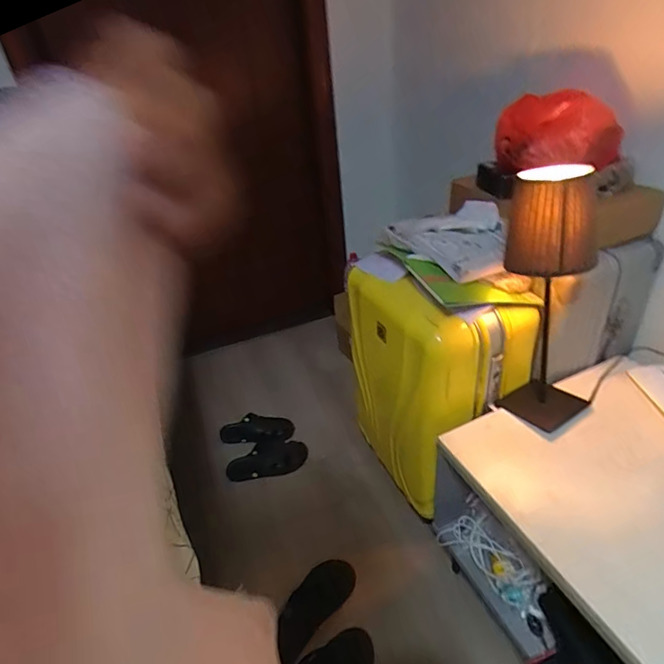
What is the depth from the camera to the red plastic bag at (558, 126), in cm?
88.5
